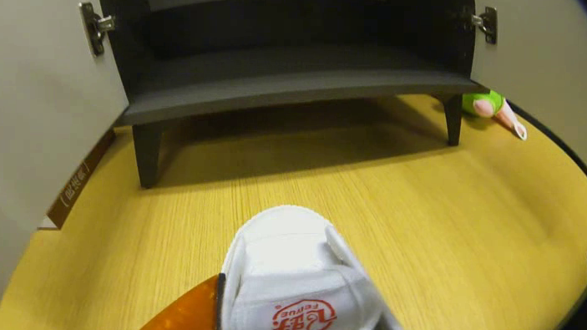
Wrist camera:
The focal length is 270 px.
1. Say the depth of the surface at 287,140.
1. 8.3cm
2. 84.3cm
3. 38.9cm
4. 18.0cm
3. 38.9cm
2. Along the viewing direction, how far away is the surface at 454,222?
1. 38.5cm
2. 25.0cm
2. 25.0cm
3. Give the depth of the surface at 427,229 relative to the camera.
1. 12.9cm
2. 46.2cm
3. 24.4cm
3. 24.4cm
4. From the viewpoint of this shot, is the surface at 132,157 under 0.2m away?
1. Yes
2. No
2. No
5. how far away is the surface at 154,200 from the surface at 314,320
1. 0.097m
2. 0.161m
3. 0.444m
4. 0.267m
4. 0.267m
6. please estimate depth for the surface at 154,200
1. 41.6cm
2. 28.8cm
2. 28.8cm
